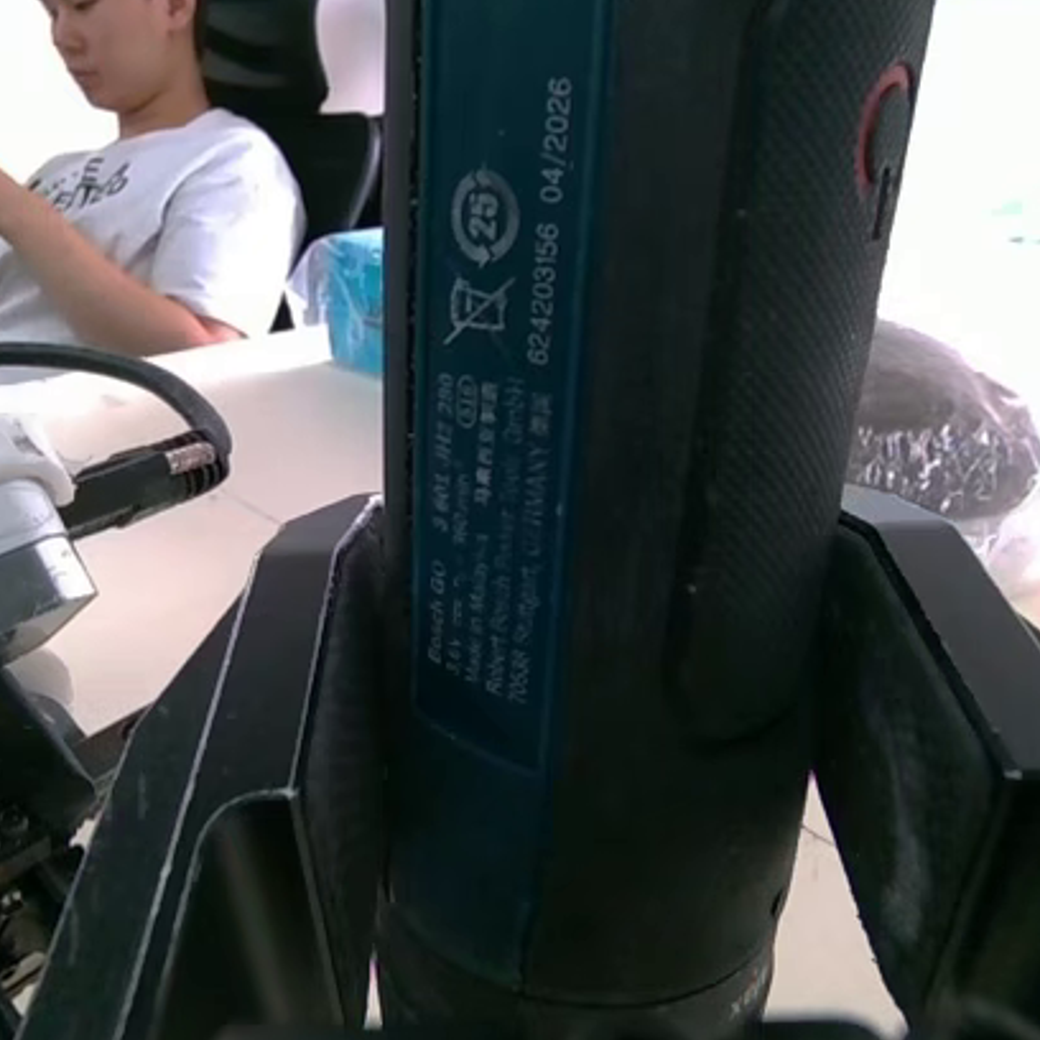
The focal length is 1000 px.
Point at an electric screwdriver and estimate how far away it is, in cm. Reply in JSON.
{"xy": [661, 75], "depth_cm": 5.6}
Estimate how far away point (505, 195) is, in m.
0.060
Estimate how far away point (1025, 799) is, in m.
0.057
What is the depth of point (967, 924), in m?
0.061
